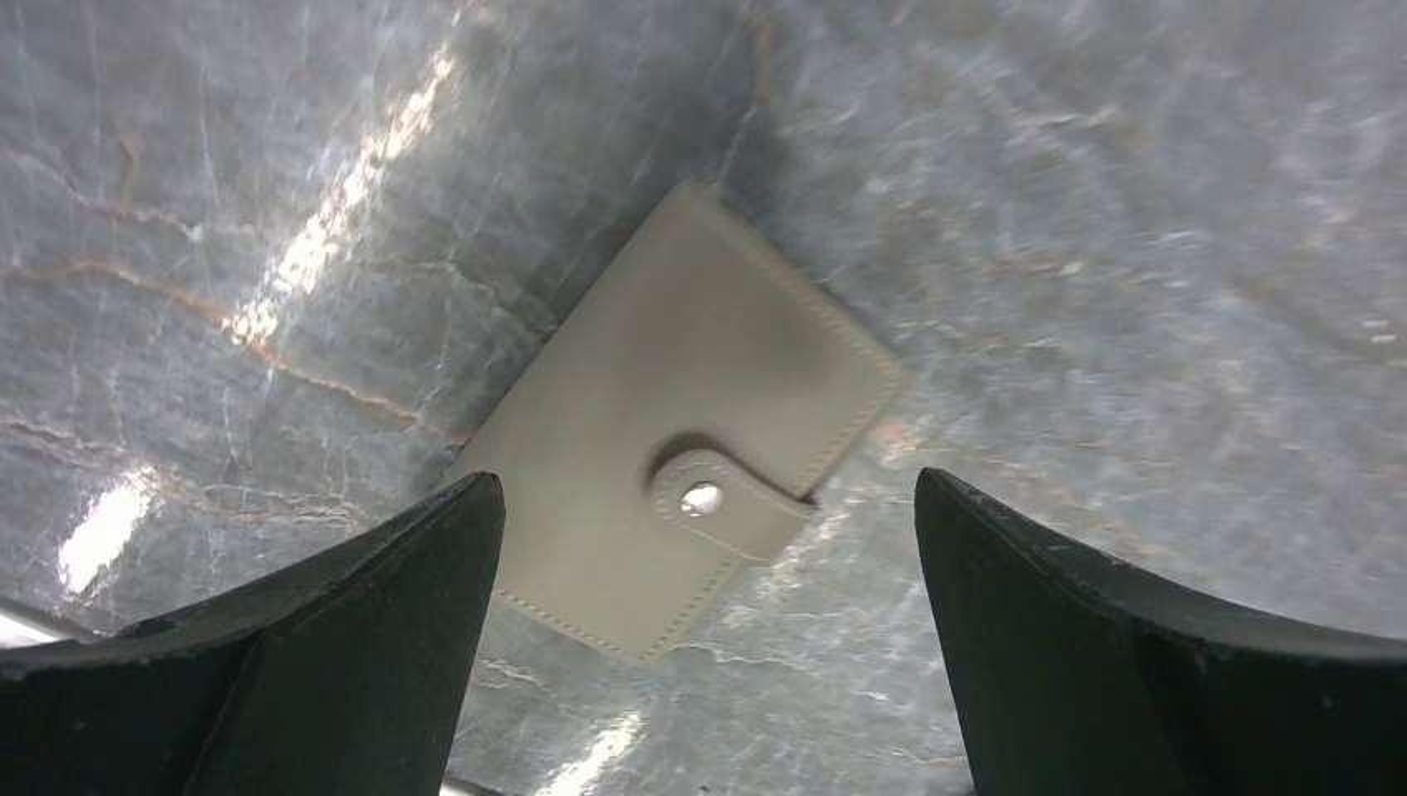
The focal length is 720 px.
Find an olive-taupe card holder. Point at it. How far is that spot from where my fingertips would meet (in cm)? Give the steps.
Where the fingertips would meet: pixel (705, 490), depth ≈ 14.9 cm
Olive-taupe card holder: pixel (701, 393), depth ≈ 17.4 cm
Forward = object depth - fingertip depth = 17.4 - 14.9 = 2.5 cm
Right of the fingertips ≈ -0.1 cm
Down from the fingertips ≈ -2.0 cm
Distance = sqrt(forward^2 + right^2 + down^2) = sqrt(2.5^2 + (-0.1)^2 + (-2.0)^2) = 3.2 cm
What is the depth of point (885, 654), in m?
0.235
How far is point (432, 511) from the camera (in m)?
0.118
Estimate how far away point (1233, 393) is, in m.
0.222
